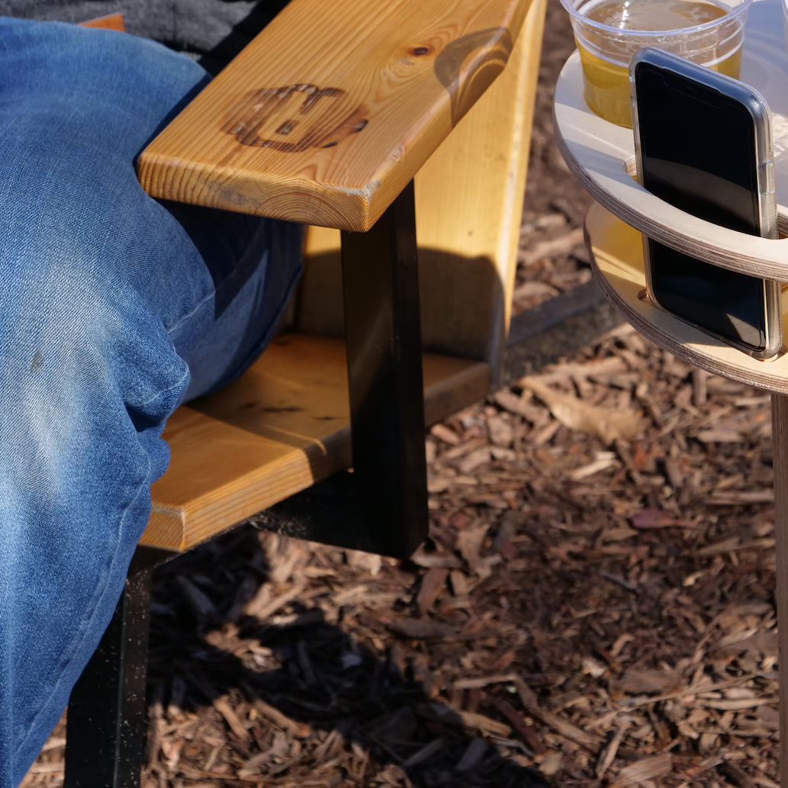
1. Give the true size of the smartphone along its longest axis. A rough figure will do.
5in.
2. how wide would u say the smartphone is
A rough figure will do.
2in.
